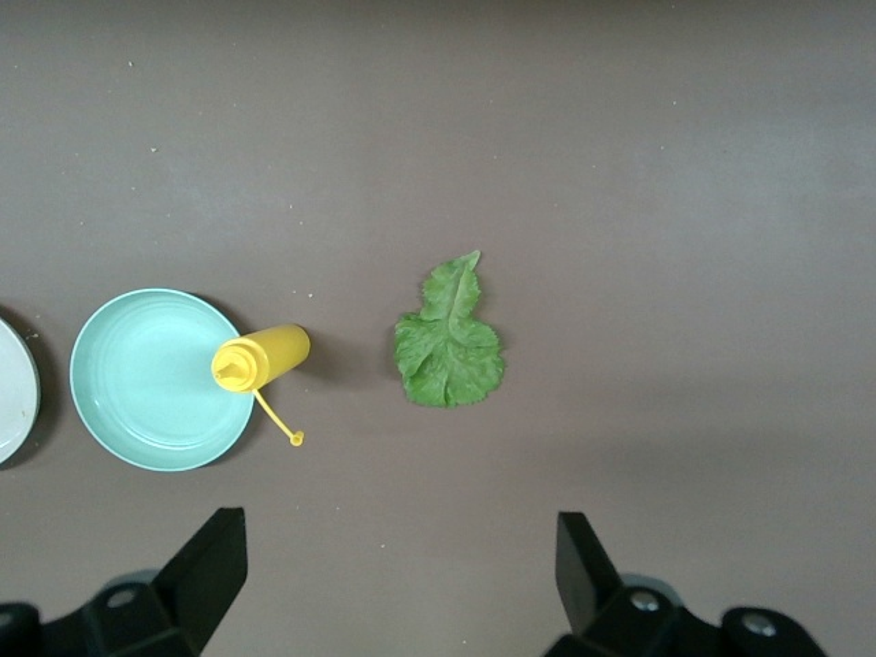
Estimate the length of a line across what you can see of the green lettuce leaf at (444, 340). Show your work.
Physical size: about 14.5 cm
Edge pixels: (430, 274), (459, 405)
Size in the image = sqrt((459 - 430)^2 + (405 - 274)^2) = 134 px
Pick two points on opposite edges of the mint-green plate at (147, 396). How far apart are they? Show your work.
Physical size: about 19.7 cm
Edge pixels: (138, 291), (179, 470)
Size in the image = sqrt((179 - 138)^2 + (470 - 291)^2) = 184 px
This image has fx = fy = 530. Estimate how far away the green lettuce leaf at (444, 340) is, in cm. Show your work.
Distance from the camera = focal length * physical size / size in the image = 530 * 14.5 / 134 = 57.4 cm
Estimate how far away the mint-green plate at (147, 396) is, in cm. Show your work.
Distance from the camera = focal length * physical size / size in the image = 530 * 19.7 / 184 = 56.7 cm
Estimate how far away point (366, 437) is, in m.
0.588
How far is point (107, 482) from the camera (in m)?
0.600
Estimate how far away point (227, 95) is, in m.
0.547
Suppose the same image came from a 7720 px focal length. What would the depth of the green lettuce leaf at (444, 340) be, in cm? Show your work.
Distance from the camera = focal length * physical size / size in the image = 7720 * 14.5 / 134 = 835.4 cm
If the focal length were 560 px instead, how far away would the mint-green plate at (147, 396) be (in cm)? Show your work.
Distance from the camera = focal length * physical size / size in the image = 560 * 19.7 / 184 = 60.0 cm
